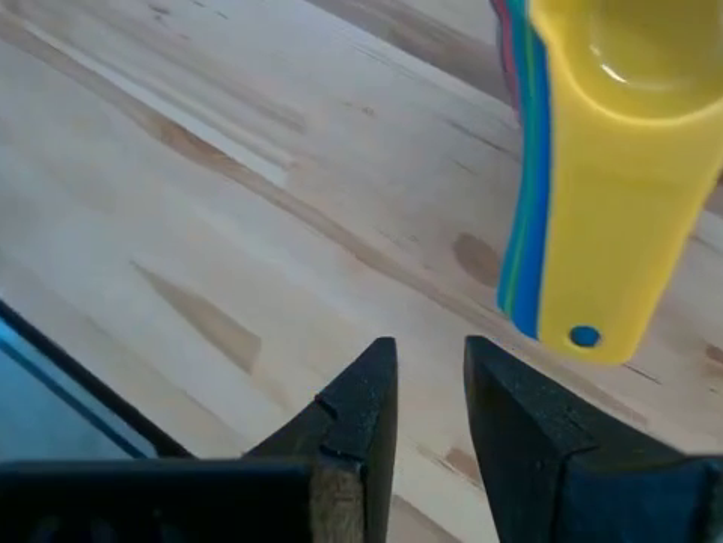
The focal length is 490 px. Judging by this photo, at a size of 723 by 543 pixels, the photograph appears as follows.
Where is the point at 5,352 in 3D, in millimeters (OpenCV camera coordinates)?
(-324, 73, 459)

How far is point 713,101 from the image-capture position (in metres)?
0.113

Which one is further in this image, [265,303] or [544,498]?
[265,303]

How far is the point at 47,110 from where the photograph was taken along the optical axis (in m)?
0.330

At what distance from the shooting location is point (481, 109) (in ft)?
0.676

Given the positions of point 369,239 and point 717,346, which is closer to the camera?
point 717,346

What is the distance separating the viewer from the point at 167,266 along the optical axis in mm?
325

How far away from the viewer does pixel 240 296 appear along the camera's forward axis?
0.305 metres

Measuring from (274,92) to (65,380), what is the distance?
33.1cm

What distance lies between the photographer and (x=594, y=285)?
14.3 centimetres

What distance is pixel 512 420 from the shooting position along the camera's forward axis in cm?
7.4

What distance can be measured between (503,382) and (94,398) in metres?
0.426

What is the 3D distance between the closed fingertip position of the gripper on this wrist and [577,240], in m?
0.062

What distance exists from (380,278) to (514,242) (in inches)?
4.25

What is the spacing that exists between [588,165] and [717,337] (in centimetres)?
12.0

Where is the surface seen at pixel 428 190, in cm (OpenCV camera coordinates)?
(3.2, -3.8, 22.9)

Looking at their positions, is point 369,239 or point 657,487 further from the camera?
point 369,239

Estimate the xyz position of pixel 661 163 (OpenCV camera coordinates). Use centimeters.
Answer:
(7.7, -2.8, 12.0)

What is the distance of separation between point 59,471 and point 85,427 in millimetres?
474

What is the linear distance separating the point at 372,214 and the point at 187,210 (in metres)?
0.125

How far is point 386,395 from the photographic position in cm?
7.6

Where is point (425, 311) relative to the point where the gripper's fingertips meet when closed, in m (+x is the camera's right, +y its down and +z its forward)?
(0.016, 0.002, 0.142)

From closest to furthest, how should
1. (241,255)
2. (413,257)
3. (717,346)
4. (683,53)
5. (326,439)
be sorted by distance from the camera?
(326,439), (683,53), (717,346), (413,257), (241,255)

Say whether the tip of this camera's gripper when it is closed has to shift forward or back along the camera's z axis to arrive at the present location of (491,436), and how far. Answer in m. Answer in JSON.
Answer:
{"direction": "back", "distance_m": 0.024}

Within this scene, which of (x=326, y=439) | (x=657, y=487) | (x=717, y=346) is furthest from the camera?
(x=717, y=346)

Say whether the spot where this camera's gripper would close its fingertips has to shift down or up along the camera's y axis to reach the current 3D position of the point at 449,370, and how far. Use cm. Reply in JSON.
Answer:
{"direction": "down", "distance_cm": 3.3}

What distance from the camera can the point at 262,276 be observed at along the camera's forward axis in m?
0.291
